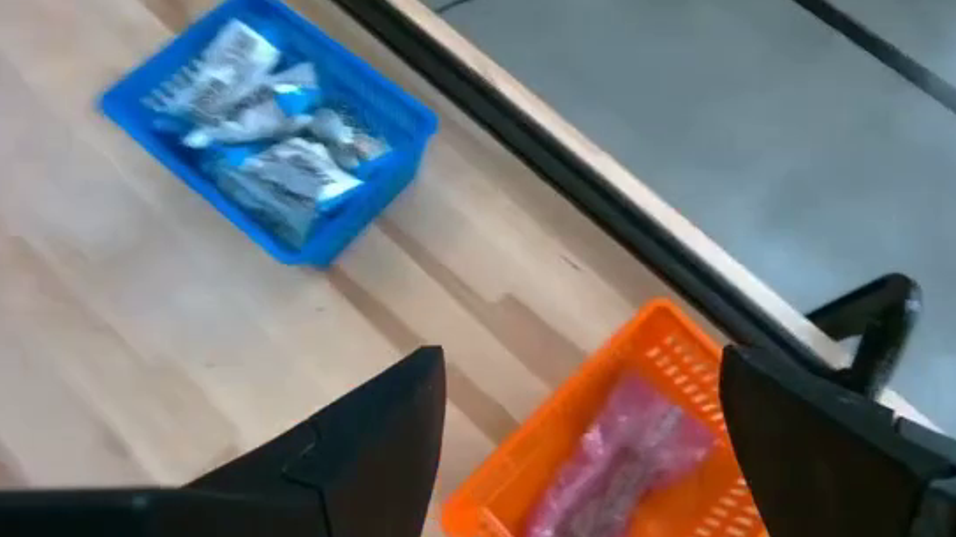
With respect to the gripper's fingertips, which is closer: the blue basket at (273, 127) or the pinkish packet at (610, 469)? The pinkish packet.
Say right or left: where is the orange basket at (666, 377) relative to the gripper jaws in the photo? Right.
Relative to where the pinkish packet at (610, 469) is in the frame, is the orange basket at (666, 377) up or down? Up.
